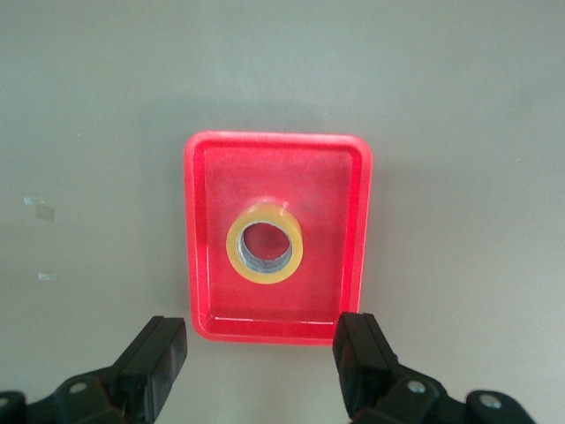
Question: Please work out how wide the red tray is. Report lengths in mm. Leave out the unit.
Answer: 263

Question: The tape near x=261, y=271 from the red tray near x=312, y=176, distance (mm)? Leave out the unit.
Answer: 161

Question: What would you say the width of the tape near x=261, y=271 is (mm)? Leave out the unit.
Answer: 108

Question: Depth reading at the tape near x=261, y=271 (mm)? Leave out the unit.
Answer: 508

